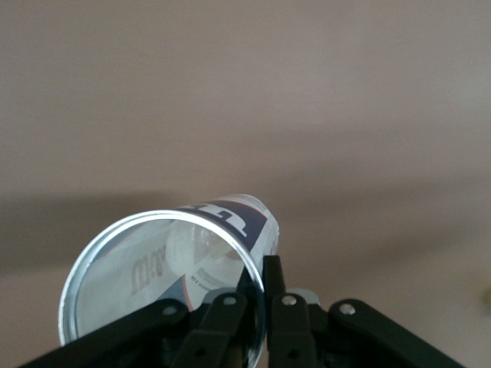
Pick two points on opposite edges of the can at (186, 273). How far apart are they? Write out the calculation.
Actual span ~ 7.6 cm
Edge pixels: (77, 260), (261, 282)
Span in the image = sqrt((261 - 77)**2 + (282 - 260)**2) = 185 px
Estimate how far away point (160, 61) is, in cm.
41.2
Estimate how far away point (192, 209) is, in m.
0.148
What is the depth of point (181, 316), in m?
0.108
